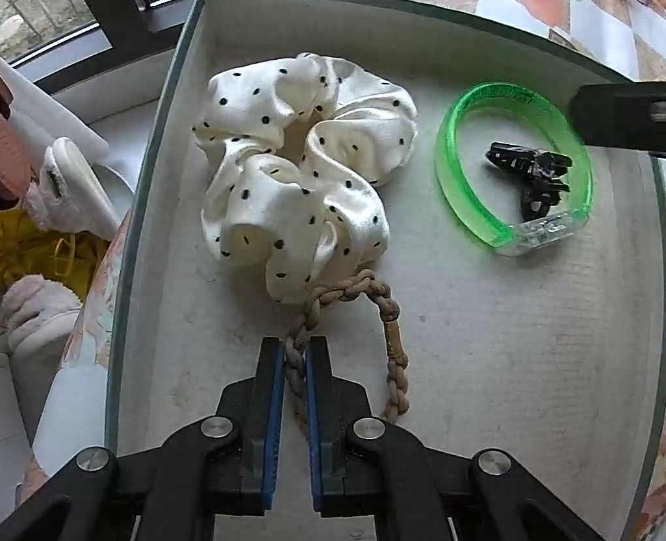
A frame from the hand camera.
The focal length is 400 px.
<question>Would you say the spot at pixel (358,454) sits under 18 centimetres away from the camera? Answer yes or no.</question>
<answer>yes</answer>
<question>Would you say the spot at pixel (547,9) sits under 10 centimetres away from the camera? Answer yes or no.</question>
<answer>no</answer>
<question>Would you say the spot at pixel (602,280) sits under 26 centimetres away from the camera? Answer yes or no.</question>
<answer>yes</answer>
